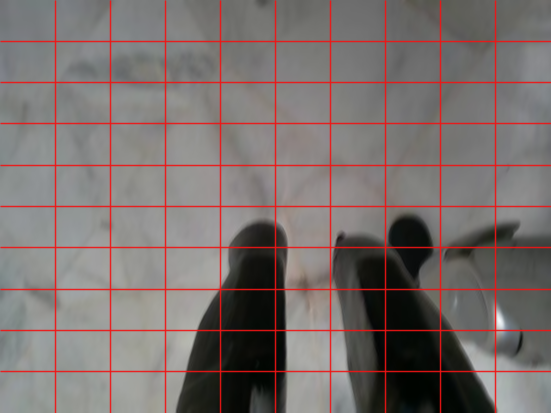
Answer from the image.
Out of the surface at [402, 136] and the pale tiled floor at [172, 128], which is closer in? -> the surface at [402, 136]
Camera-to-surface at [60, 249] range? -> 82.6 cm
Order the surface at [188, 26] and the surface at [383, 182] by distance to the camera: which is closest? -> the surface at [383, 182]
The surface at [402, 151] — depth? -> 64.3 cm
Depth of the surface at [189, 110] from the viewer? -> 75.5 cm
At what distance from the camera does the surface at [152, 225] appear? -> 76.4 cm
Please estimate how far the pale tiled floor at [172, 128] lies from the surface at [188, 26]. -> 22.8 cm
